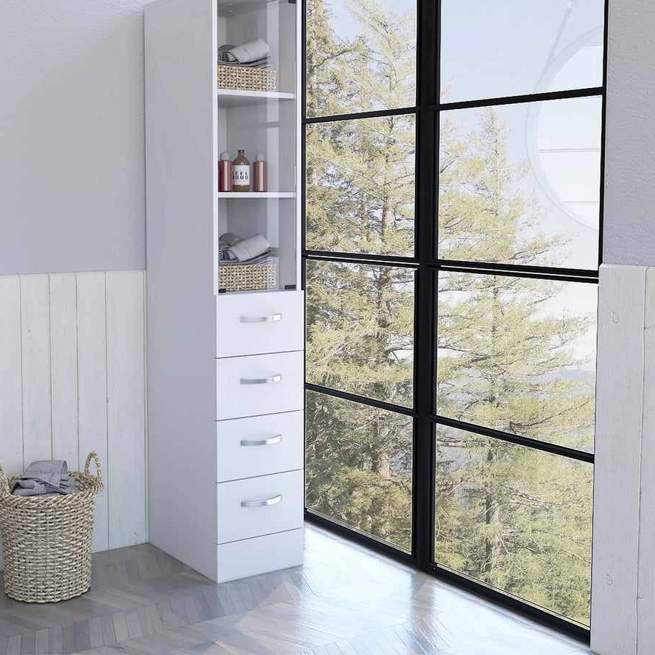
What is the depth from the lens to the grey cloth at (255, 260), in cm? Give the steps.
Opposite edges: (219, 259), (276, 255)
True size across the view ≈ 18.8 cm
Size in the image = √((276 − 219)² + (259 − 255)²) = 57 px
Focal length ≈ 910 px
Distance = focal length × true size / size in the image = 910 × 18.8 / 57 = 300.1 cm
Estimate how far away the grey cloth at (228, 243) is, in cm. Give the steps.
Opposite edges: (228, 232), (228, 260)
True size across the view ≈ 8.7 cm
Size in the image = 260 − 232 = 28 px
Distance = focal length × true size / size in the image = 910 × 8.7 / 28 = 282.7 cm
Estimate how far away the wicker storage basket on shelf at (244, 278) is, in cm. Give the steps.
Opposite edges: (218, 278), (277, 275)
True size across the view ≈ 19.0 cm
Size in the image = √((277 − 218)² + (278 − 275)²) = 59 px
Distance = focal length × true size / size in the image = 910 × 19.0 / 59 = 293.1 cm
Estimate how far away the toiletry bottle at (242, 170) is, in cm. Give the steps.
Opposite edges: (241, 149), (241, 192)
True size across the view ≈ 13.6 cm
Size in the image = 192 − 149 = 43 px
Distance = focal length × true size / size in the image = 910 × 13.6 / 43 = 287.8 cm
